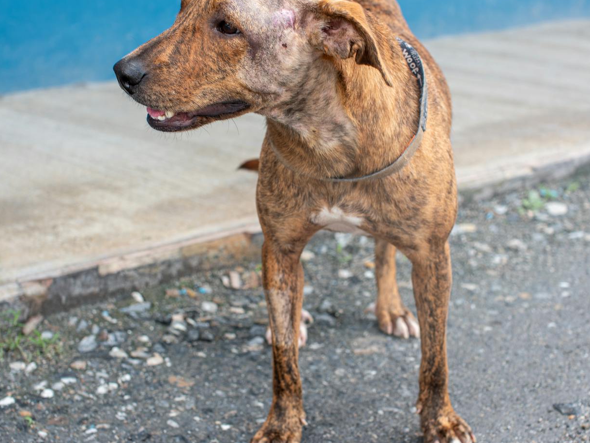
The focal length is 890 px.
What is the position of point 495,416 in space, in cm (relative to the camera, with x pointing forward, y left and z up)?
(307, -69, -67)

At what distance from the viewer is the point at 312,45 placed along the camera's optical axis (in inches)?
93.6

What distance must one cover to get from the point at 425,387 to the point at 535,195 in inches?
95.1

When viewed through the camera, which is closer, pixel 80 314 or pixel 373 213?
pixel 373 213

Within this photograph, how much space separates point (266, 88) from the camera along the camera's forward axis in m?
2.39

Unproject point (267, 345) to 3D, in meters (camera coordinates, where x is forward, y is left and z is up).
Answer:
(3.57, 0.11, -0.49)

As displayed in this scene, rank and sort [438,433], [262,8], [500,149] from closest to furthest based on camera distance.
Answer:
[262,8], [438,433], [500,149]

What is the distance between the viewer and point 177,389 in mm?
3225

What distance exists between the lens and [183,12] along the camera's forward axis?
2.46 meters

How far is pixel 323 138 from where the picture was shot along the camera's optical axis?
8.34 feet

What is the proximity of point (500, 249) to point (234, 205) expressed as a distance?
1351 mm

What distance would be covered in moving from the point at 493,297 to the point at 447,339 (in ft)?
1.50

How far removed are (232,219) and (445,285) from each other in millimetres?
1588

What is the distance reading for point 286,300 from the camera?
2.85m

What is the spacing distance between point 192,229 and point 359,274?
0.81 meters

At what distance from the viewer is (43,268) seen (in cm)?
362

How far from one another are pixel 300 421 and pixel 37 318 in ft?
4.07

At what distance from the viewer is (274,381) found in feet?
9.53

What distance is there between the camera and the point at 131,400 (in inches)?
124

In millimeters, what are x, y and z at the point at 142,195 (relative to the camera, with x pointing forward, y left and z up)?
(4494, 767, 131)

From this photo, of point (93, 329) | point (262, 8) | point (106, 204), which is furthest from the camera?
point (106, 204)

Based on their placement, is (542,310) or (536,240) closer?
(542,310)

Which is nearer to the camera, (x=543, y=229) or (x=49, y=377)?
(x=49, y=377)
